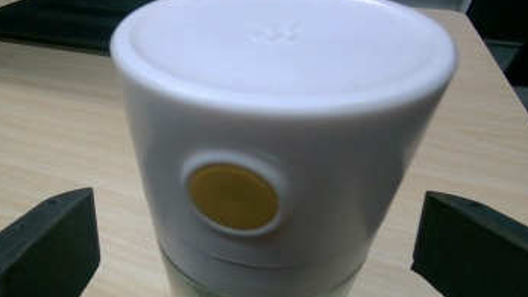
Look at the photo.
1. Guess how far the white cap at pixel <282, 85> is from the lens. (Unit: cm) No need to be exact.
4 cm
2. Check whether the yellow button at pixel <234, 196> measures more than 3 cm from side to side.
nope
